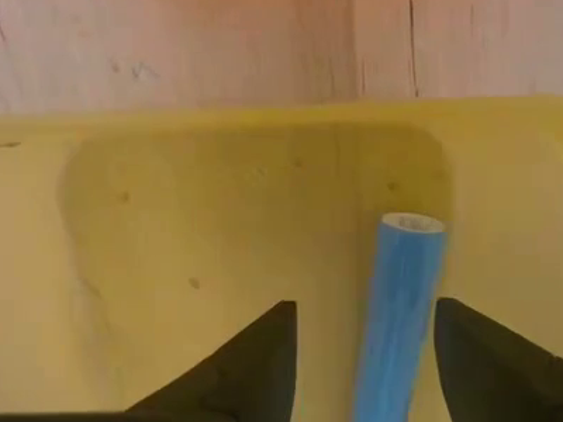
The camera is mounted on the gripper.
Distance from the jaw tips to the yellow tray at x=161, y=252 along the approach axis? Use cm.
~2.8 centimeters

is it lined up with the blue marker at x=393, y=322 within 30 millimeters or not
yes

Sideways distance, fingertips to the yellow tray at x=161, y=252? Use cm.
left 5.9 centimeters

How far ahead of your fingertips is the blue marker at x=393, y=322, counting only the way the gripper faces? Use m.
~0.013 meters

